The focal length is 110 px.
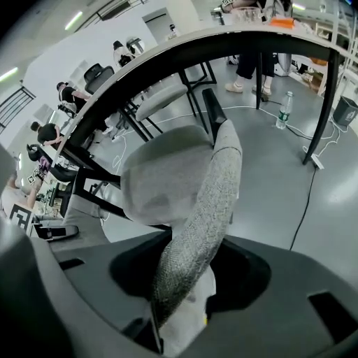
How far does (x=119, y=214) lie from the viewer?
403 millimetres

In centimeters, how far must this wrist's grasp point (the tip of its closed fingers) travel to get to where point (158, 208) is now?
24.2

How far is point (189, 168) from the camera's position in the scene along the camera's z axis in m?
0.325

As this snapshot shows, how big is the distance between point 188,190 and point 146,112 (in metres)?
0.660

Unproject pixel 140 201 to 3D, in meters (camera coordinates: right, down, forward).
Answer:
(-0.141, 0.081, 0.371)

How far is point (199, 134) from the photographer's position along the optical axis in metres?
0.361

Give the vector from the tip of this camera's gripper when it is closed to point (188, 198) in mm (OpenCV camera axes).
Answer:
(20, 2, 192)

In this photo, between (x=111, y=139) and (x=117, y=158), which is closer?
(x=117, y=158)

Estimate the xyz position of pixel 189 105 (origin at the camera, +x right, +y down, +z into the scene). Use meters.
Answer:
(0.121, -0.954, 1.218)

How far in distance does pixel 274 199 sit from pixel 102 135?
11.544 ft

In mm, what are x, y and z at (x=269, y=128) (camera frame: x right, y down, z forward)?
(761, -446, 663)

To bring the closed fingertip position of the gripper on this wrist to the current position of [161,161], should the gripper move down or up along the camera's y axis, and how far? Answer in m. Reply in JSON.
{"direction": "up", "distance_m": 0.117}

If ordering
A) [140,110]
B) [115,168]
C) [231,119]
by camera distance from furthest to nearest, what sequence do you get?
1. [115,168]
2. [231,119]
3. [140,110]

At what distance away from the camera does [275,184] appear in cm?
52.3

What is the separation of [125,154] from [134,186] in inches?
48.56

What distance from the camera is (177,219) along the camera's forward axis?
302mm

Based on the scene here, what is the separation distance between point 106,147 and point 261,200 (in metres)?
2.521

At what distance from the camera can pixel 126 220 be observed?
0.976m

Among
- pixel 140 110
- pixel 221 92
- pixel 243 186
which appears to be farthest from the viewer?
pixel 221 92

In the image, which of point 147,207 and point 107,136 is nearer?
point 147,207

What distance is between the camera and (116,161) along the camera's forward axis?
1478mm

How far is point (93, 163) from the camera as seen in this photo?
0.400m

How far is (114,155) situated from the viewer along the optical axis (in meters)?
1.582

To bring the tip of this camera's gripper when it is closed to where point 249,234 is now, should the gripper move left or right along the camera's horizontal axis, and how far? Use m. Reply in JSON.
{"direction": "right", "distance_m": 0.409}

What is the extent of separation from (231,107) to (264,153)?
0.663 meters

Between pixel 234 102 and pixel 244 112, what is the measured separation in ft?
0.761

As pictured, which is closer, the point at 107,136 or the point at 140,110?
the point at 140,110
